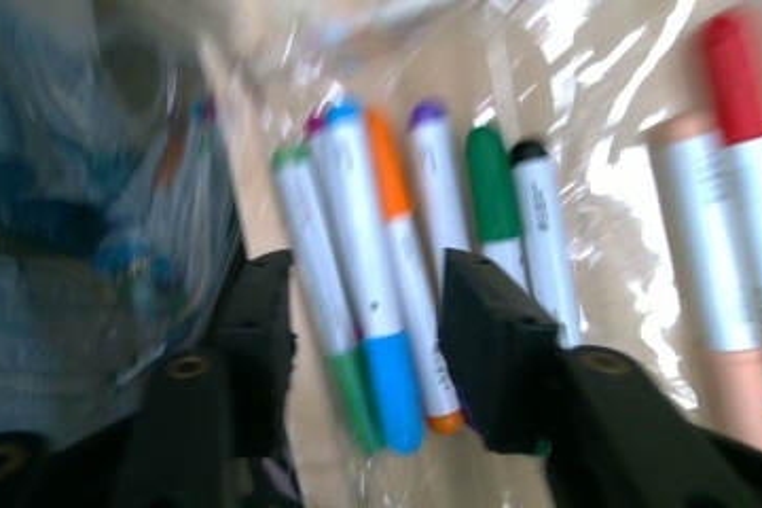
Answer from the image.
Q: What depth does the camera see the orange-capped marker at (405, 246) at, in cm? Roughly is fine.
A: 18 centimeters
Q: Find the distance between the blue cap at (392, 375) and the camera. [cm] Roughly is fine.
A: 18 centimeters
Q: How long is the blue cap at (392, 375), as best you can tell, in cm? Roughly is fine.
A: 5 centimeters
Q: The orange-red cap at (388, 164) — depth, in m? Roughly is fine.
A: 0.18 meters
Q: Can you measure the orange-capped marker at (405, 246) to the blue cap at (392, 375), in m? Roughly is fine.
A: 0.05 meters
